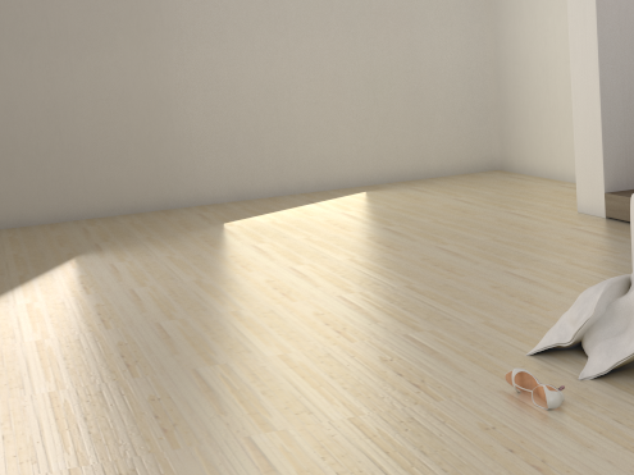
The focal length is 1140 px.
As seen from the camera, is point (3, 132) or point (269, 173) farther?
point (269, 173)

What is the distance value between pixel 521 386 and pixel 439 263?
236 cm

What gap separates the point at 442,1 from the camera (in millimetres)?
9854

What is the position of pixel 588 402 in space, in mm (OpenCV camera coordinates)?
(880, 535, 3679)

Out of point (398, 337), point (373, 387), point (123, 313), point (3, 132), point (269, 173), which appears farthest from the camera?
point (269, 173)

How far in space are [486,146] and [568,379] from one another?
6.39 meters

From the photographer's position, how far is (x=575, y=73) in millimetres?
7284

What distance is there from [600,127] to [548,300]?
2310 millimetres

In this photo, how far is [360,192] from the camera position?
9.44 m

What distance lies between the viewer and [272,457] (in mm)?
3428

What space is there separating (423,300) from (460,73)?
5.03m

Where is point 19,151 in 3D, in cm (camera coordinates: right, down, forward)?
(-235, -68, 899)

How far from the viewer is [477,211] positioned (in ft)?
25.8

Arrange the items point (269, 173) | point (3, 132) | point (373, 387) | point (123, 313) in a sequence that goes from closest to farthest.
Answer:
point (373, 387) → point (123, 313) → point (3, 132) → point (269, 173)

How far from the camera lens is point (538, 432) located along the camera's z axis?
11.3 feet

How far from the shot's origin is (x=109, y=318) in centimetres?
552

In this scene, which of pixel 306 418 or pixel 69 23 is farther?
pixel 69 23

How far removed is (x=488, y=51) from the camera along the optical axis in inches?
395

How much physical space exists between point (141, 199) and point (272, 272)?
128 inches

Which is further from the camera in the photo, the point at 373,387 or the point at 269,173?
the point at 269,173

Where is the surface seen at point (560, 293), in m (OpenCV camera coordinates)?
(1.12, 0.26, 5.23)

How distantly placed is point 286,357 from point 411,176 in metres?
5.63

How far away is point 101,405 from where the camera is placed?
4111 mm
